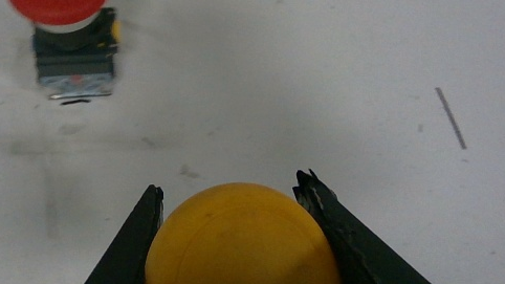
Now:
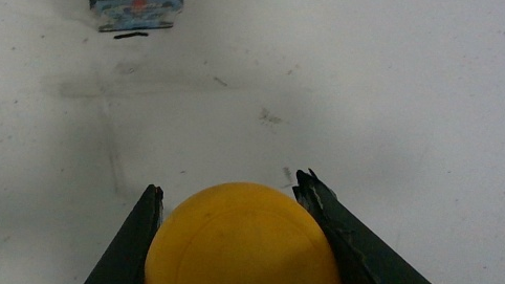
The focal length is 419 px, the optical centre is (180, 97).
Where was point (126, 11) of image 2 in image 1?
[67, 83]
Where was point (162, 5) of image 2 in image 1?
[97, 79]
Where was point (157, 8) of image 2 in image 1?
[93, 81]
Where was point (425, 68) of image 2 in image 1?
[338, 130]
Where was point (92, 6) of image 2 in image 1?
[39, 80]
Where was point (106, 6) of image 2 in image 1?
[49, 81]
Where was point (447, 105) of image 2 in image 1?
[356, 163]
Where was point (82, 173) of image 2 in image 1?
[22, 218]
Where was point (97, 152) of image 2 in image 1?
[37, 201]
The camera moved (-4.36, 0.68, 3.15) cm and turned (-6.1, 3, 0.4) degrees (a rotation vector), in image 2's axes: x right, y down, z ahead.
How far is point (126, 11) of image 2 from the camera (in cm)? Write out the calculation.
In image 1: (67, 83)
Lens distortion: small
Corrected for the turn = (67, 83) rotated by (6.1, -3, -0.4) degrees = (42, 38)
Parallax in x = 42 − 126 = -84 px
Pixels from centre = 42 − 180 = -138 px
Depth = (focal length × move right − pixels from centre × move ahead) / parallax = (419 × (-4.36) − (-138) × 3.15) / (-84) = (-1826.84 − (-434.7)) / (-84) = -1392.14 / (-84) = 16.6 cm
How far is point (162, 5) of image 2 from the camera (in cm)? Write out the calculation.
In image 1: (97, 79)
Lens distortion: small
Corrected for the turn = (97, 79) rotated by (6.1, -3, -0.4) degrees = (73, 34)
Parallax in x = 73 − 162 = -89 px
Pixels from centre = 73 − 180 = -107 px
Depth = (focal length × move right − pixels from centre × move ahead) / parallax = (419 × (-4.36) − (-107) × 3.15) / (-89) = (-1826.84 − (-337.05)) / (-89) = -1489.79 / (-89) = 16.7 cm
